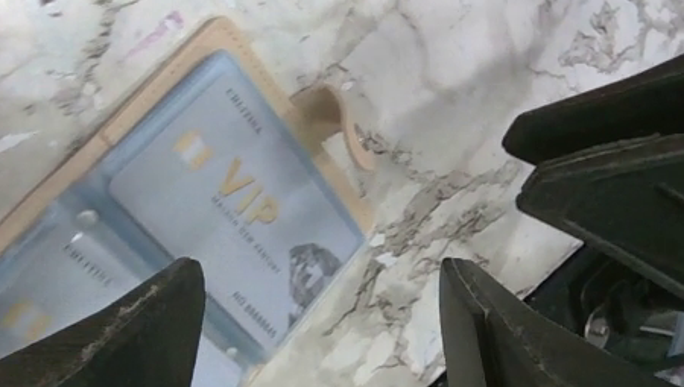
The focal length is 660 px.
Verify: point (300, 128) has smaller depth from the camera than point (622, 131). nope
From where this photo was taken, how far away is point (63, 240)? approximately 0.193 m
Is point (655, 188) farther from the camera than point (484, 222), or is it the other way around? point (484, 222)
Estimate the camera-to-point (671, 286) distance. approximately 0.183 m
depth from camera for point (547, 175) approximately 0.178 m
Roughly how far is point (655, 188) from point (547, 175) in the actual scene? approximately 0.029 m
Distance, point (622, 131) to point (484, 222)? approximately 0.138 m
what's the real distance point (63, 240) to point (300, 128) approximately 0.093 m
